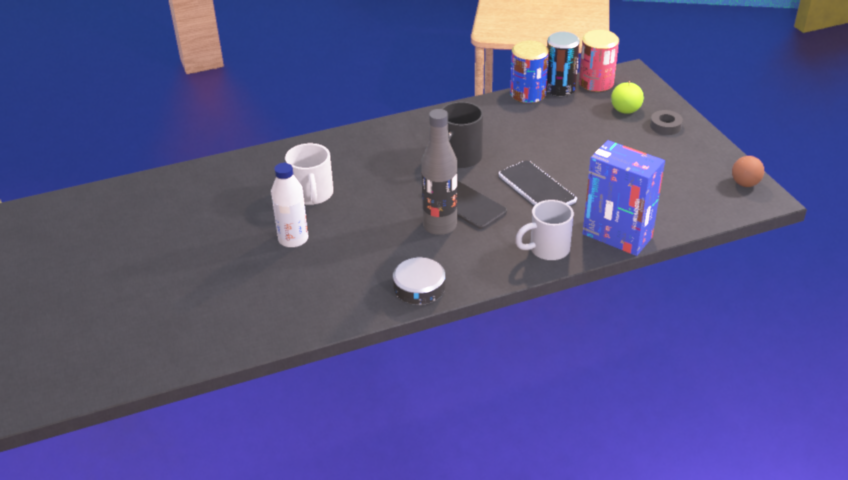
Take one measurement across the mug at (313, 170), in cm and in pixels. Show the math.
Actual size ≈ 11.3 cm
Edge pixels: (302, 144), (326, 199)
Apparent size = √((326 - 302)² + (199 - 144)²) = 60 px
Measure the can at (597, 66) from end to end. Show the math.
Actual size ≈ 12.7 cm
Edge pixels: (595, 91), (601, 30)
Apparent size = √((601 - 595)² + (91 - 30)²) = 61 px
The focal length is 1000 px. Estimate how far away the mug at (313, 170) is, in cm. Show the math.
Depth = focal length · actual size / apparent size = 1000 · 11.3 / 60 = 188.3 cm
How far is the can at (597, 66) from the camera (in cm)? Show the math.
Depth = focal length · actual size / apparent size = 1000 · 12.7 / 61 = 208.2 cm
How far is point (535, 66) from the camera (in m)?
2.025
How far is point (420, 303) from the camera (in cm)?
161.8
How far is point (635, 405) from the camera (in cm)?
263.2
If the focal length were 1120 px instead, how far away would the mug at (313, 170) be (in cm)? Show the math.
Depth = focal length · actual size / apparent size = 1120 · 11.3 / 60 = 210.9 cm
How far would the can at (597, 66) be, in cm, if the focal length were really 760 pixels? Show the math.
Depth = focal length · actual size / apparent size = 760 · 12.7 / 61 = 158.2 cm
